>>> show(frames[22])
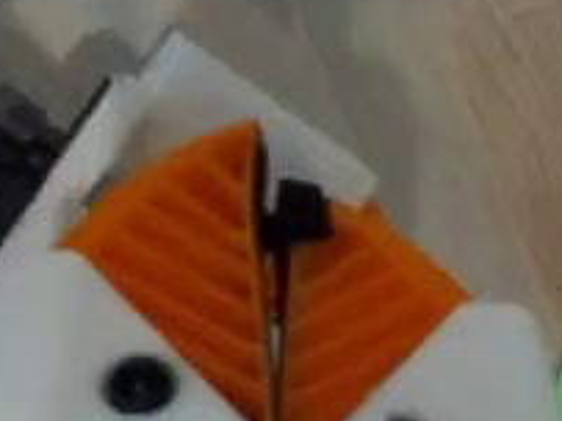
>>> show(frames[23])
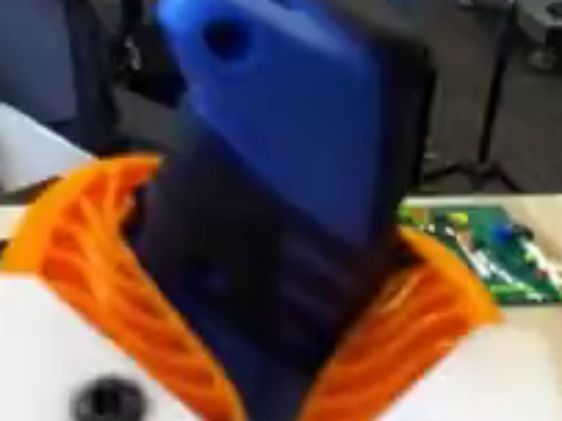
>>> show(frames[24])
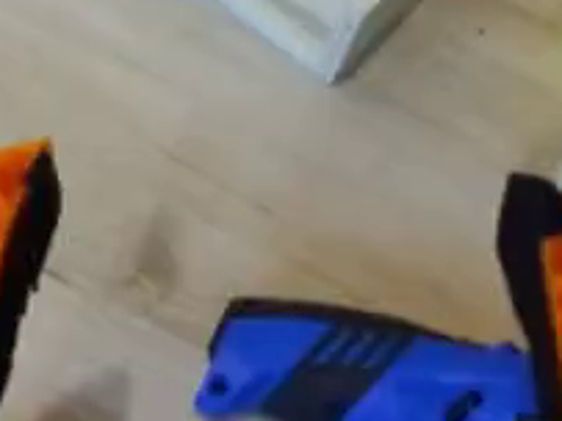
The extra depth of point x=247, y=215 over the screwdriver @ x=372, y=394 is 6 cm.
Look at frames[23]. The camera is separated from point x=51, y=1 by 141 cm.
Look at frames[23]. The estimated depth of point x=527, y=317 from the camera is 84 cm.
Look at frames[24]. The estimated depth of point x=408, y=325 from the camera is 36 cm.
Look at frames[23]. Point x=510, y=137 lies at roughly 333 cm from the camera.
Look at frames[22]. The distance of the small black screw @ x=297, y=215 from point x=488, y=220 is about 24 cm.
